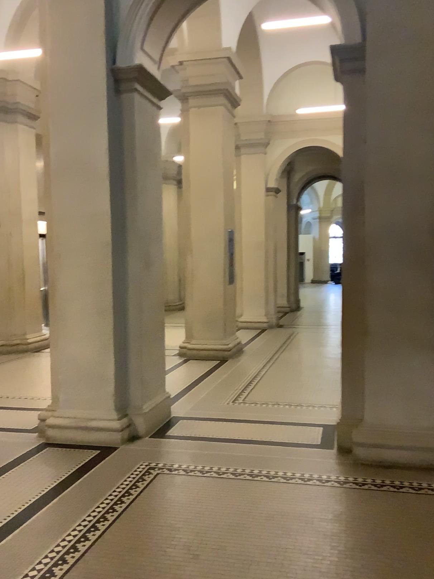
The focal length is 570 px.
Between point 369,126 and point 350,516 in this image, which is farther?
point 369,126

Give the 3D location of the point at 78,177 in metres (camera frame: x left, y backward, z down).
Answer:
(1.18, -4.91, -0.95)

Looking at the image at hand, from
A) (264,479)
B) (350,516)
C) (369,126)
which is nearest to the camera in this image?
(350,516)

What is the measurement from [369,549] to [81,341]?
9.67 feet

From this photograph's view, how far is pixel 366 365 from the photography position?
176 inches

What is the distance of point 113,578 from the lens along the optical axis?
2778 millimetres

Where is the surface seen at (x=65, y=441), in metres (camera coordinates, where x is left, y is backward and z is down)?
(1.28, -4.83, 1.28)

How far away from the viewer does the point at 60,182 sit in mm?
4938

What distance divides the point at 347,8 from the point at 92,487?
3.98 meters

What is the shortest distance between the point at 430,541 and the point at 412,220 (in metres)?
2.24

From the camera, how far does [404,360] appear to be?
4318mm

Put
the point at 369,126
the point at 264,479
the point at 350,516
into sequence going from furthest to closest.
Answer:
the point at 369,126
the point at 264,479
the point at 350,516

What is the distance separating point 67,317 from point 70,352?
311 mm

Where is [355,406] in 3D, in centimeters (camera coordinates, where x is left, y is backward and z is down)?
(-111, -454, 94)

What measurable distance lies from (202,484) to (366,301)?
187 centimetres

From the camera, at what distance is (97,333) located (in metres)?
4.97

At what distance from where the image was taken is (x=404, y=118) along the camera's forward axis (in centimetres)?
422

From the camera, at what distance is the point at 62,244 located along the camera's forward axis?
4939 millimetres

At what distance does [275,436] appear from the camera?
4.84 meters

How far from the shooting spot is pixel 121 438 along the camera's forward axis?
4.86 meters

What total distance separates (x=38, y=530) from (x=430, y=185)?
3535 mm

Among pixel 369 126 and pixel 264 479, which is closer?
pixel 264 479
